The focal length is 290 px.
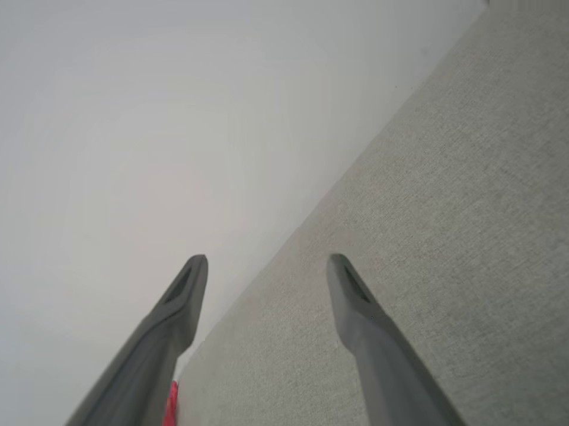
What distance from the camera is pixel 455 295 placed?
7.52 inches

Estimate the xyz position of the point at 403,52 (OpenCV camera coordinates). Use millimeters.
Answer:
(185, -250, 466)

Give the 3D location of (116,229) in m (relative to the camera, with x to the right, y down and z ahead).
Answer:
(-0.354, 0.035, 0.589)

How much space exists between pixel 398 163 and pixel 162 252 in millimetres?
526

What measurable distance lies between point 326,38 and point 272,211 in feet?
1.053

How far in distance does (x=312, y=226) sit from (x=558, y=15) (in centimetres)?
29.6

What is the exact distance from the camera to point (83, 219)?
564 mm

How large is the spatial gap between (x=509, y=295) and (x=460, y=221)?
0.187 feet

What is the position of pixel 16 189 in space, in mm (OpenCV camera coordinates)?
(-513, -45, 512)

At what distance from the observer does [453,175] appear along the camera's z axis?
9.10 inches

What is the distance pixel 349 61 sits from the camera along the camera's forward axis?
0.472m

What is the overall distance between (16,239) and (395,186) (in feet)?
2.402

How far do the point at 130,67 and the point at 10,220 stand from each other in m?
0.410

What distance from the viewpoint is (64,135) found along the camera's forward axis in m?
0.482

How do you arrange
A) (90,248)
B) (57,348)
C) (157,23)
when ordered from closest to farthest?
(157,23)
(90,248)
(57,348)

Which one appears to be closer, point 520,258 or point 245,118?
point 520,258

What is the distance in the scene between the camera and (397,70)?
47.9 centimetres

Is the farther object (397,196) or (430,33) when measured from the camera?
(430,33)

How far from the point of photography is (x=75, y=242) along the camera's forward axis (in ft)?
1.921

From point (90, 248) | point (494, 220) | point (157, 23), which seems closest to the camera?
point (494, 220)

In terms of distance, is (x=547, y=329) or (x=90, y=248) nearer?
(x=547, y=329)

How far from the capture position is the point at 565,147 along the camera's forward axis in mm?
173

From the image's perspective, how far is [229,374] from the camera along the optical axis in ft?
1.352
